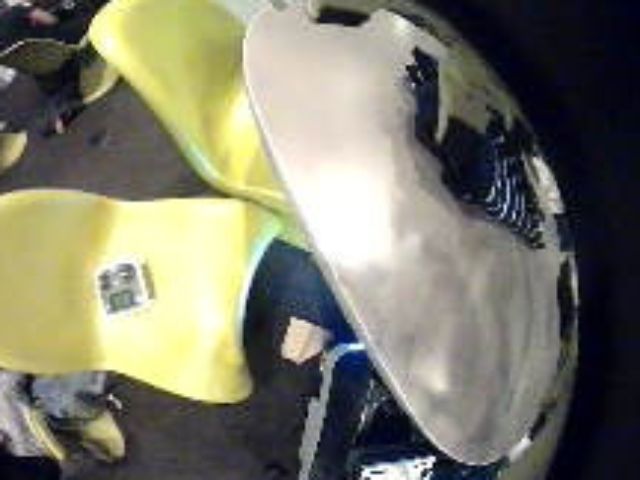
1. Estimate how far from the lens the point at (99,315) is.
Somewhere near 0.361 metres.
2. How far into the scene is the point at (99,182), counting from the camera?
It's 0.901 metres away.
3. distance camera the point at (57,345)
0.208 metres or so.
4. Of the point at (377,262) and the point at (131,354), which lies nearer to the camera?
The point at (377,262).
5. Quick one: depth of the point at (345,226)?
It's 0.215 metres away.
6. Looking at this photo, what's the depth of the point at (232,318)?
It's about 0.475 metres away.
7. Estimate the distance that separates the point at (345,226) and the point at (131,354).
0.570 metres
